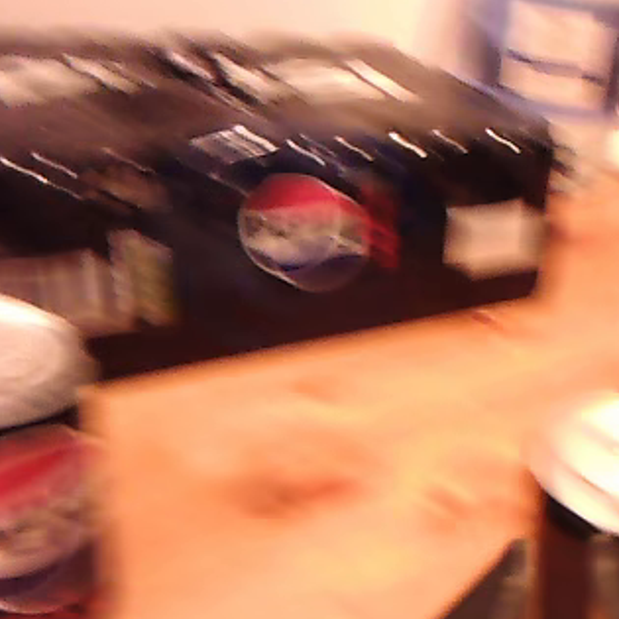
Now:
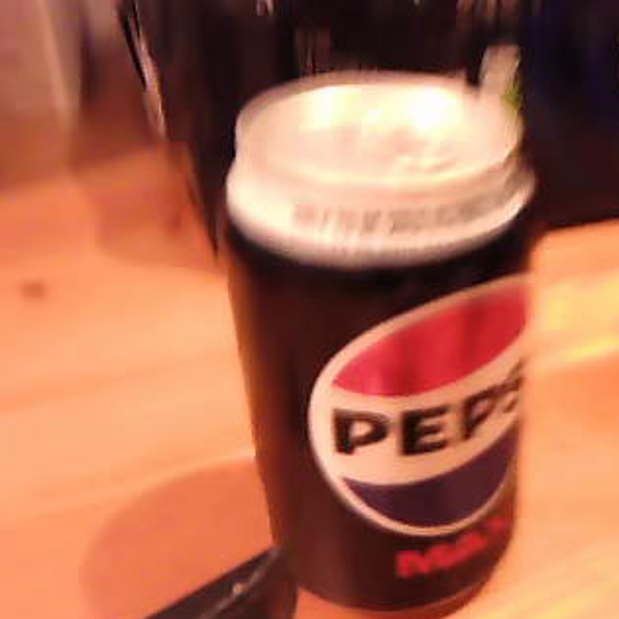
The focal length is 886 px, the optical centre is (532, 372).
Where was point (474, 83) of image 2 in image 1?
[104, 257]
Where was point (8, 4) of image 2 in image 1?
out of view
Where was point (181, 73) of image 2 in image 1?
out of view
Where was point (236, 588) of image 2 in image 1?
on the gripper
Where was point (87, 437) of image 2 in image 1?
out of view
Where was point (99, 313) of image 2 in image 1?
out of view
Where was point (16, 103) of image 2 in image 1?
out of view
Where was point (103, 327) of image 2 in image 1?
out of view
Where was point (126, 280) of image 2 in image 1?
out of view
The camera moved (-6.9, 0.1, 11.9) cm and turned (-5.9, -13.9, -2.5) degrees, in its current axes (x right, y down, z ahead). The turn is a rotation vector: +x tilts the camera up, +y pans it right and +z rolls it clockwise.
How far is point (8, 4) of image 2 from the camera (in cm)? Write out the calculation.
Same point in image 1: out of view, so can't triangulate
Depth by eye ≈ 40.4 cm
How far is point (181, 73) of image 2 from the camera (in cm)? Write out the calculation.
Same point in image 1: out of view, so can't triangulate
Depth by eye ≈ 30.4 cm
